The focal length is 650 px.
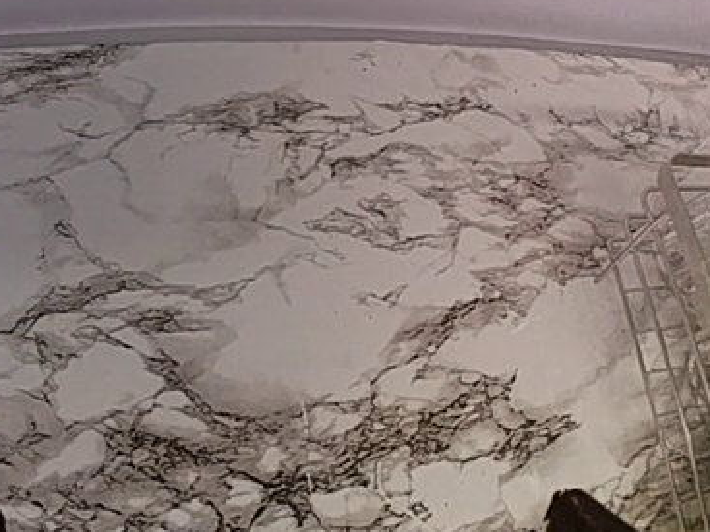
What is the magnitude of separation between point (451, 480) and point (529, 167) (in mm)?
249

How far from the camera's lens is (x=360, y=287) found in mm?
399

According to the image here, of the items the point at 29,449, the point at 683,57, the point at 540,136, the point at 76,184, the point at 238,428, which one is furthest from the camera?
the point at 683,57

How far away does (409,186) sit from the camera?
44.5 cm

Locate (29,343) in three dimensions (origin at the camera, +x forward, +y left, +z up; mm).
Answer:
(318, 172, -44)

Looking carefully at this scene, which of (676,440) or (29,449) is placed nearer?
(29,449)

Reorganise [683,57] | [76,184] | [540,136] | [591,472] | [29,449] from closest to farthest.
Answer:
[29,449] → [76,184] → [591,472] → [540,136] → [683,57]

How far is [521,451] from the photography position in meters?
0.384

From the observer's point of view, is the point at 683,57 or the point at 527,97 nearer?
the point at 527,97

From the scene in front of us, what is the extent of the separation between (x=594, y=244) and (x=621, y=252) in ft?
0.077

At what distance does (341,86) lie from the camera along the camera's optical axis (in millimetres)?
469

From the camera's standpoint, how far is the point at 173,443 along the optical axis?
323 mm

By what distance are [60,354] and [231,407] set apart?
0.096 m

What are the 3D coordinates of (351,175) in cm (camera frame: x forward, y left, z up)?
(43.4, 0.2, 6.1)

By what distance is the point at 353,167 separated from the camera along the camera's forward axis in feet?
1.437

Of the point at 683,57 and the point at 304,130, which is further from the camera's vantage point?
the point at 683,57

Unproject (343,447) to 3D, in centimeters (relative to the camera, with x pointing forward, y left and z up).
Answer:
(35.1, 0.5, -10.0)

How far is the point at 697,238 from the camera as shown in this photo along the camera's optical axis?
34.9 cm

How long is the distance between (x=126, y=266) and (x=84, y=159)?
78 mm

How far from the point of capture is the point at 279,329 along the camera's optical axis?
370 mm

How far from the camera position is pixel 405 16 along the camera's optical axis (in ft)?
1.712

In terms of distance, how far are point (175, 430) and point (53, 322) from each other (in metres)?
0.089

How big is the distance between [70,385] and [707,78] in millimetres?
705
